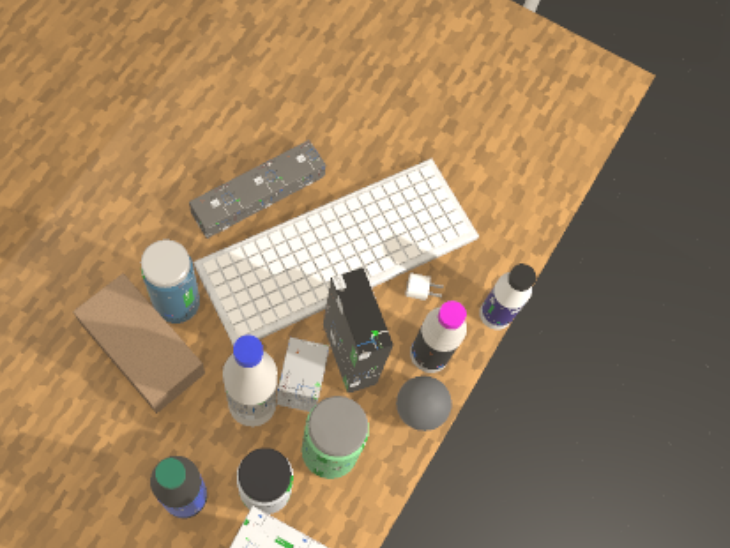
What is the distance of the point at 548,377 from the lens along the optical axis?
6.094 feet

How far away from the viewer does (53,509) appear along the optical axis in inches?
41.15

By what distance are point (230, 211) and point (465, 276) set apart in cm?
32.2

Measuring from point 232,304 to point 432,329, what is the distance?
0.874 ft

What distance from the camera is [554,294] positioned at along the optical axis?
1.926 meters

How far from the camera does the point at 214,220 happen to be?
3.815ft

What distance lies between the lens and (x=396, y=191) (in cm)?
122.8

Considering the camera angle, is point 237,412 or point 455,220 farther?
point 455,220

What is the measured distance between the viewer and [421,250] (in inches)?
47.12

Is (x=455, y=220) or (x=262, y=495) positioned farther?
(x=455, y=220)

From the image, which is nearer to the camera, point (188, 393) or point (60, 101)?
point (188, 393)

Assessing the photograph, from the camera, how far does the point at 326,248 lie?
46.64 inches

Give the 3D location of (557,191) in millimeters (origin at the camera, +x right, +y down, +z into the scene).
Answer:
(265, -113, 1268)

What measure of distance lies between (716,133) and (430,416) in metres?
1.353

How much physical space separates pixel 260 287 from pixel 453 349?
265 millimetres

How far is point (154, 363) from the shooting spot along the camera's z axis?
107.3cm

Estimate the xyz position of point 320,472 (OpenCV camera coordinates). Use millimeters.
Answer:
(-52, 234, 1059)
